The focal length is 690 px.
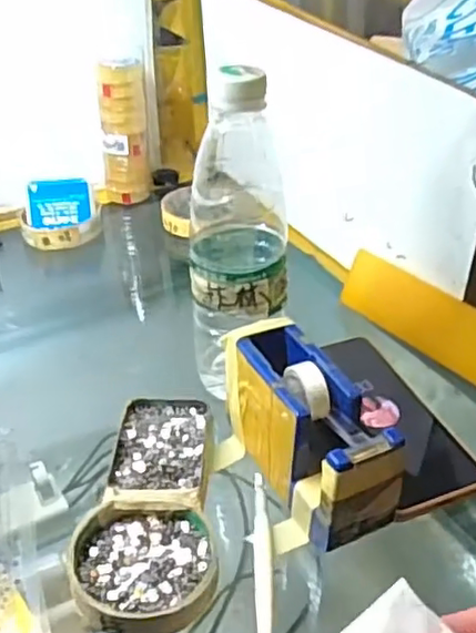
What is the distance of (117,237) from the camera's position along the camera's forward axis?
2.709 ft

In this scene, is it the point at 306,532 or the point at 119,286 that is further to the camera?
the point at 119,286

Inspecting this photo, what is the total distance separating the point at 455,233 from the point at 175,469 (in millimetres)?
269

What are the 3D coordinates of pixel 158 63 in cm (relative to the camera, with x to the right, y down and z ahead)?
(-9.3, -29.3, 81.3)

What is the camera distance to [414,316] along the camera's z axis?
1.843 ft

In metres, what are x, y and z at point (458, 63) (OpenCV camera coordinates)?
(0.170, -0.194, 0.536)

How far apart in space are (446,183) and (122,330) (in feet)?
1.622

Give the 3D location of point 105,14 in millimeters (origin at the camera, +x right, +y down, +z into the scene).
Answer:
(-182, -416, 971)

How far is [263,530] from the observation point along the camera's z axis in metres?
0.399

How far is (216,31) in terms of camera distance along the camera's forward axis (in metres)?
0.753

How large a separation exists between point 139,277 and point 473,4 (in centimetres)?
47.9

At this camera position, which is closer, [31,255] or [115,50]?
[31,255]

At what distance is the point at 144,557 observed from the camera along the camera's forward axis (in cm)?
38.4

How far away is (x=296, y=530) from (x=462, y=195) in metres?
0.266

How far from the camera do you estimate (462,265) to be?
52.0 centimetres

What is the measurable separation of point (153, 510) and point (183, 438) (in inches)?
2.62

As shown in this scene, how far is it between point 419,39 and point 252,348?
0.334m

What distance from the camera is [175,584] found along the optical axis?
0.368m

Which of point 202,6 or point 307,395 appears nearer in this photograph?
point 307,395

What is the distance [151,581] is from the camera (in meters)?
0.371

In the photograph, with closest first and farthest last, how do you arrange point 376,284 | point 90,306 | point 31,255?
point 376,284 → point 31,255 → point 90,306

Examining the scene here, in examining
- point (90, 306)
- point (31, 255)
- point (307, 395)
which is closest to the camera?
point (307, 395)

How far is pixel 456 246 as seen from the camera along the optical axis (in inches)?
20.29
